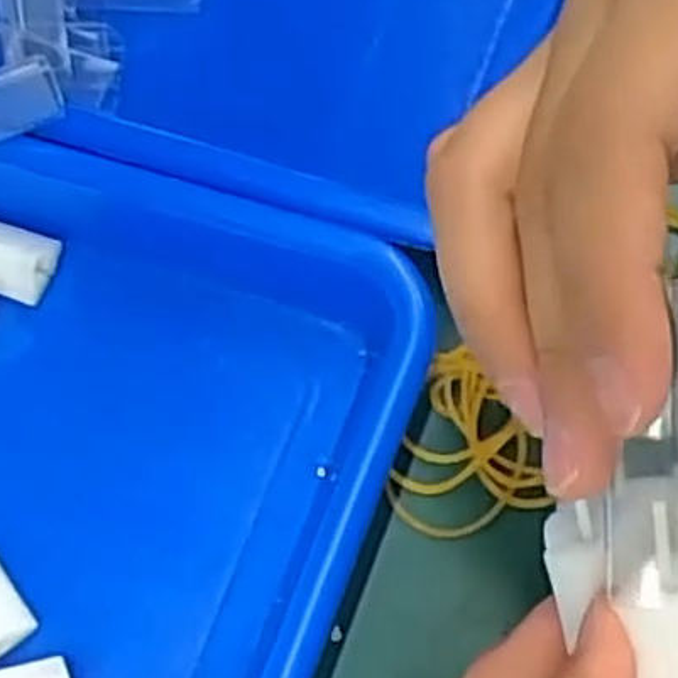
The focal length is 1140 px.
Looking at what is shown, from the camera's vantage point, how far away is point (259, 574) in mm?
309

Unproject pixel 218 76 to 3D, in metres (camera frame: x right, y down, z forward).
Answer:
(-0.042, -0.092, 0.413)

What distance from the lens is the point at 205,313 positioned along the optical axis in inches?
13.55

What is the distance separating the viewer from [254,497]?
0.32 m

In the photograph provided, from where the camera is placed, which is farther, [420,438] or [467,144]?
[420,438]

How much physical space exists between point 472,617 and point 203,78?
218 millimetres

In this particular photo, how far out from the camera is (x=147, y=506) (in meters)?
0.33

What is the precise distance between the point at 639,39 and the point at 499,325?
5.2cm

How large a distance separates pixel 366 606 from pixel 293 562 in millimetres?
23

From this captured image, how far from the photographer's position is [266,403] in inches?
13.05

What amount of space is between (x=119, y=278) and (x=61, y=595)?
98 mm

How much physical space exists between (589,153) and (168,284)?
7.85 inches

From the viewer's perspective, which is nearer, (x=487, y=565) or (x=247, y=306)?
(x=487, y=565)

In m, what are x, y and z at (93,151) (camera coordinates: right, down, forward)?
(-0.071, -0.054, 0.340)

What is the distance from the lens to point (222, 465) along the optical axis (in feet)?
1.08

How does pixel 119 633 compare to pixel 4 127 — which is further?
pixel 4 127

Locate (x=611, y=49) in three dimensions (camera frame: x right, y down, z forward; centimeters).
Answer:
(4.3, -4.5, 18.0)

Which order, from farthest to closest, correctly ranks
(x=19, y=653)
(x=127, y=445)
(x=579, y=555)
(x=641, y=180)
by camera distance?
(x=127, y=445) > (x=19, y=653) > (x=579, y=555) > (x=641, y=180)

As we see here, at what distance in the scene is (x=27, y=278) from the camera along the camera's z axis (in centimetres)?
34.6

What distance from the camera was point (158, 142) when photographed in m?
0.34

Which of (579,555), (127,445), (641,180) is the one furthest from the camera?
(127,445)

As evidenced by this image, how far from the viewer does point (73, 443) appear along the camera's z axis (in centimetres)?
33.6

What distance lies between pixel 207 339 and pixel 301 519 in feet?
0.21
